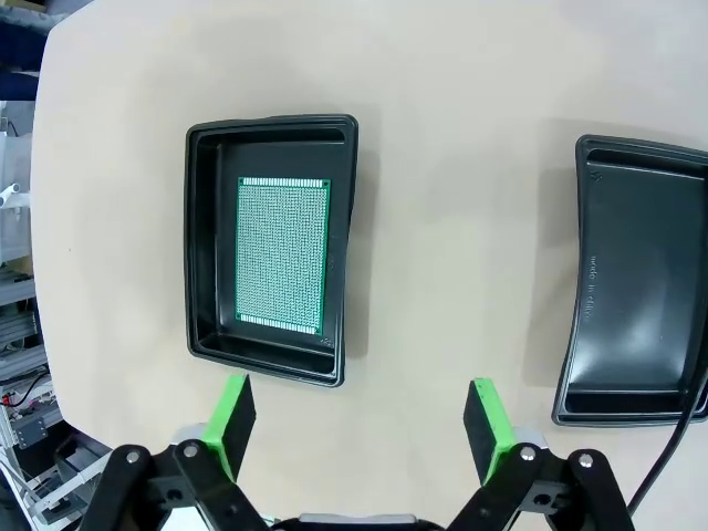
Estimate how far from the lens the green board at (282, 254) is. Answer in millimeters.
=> About 304 mm from the camera.
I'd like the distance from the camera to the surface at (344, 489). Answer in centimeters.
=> The depth is 32.7 cm.
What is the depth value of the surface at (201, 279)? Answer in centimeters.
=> Depth: 30.9 cm.
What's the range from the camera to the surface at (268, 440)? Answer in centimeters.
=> Roughly 34.3 cm.
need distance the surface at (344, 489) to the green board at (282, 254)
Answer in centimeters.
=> Straight line: 21.9 cm.
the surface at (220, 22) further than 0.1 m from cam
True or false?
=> true
